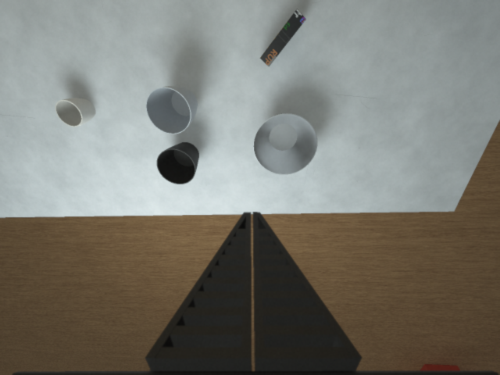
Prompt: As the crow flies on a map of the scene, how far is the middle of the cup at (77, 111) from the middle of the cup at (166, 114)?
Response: ~0.216 m

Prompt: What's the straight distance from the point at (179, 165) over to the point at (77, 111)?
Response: ~0.235 m

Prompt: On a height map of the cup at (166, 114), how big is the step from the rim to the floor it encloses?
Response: ~0.084 m

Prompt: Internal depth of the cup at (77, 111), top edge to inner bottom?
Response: ~0.046 m

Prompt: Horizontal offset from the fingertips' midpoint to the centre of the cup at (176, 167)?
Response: ~0.214 m

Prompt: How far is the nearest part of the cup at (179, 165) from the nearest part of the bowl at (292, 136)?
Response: ~0.120 m

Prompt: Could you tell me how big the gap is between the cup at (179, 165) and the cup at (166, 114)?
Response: ~0.035 m

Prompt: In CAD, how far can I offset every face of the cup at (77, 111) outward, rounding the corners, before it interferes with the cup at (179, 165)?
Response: ~0.162 m

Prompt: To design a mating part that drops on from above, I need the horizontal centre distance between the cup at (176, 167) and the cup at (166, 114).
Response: ~0.113 m

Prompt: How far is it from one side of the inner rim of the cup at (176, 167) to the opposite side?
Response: ~0.077 m

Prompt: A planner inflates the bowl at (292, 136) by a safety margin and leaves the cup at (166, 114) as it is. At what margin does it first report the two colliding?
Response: ~0.116 m

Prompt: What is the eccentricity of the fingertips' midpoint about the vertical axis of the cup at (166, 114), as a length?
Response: ~0.160 m

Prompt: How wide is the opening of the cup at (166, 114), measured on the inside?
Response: ~0.075 m

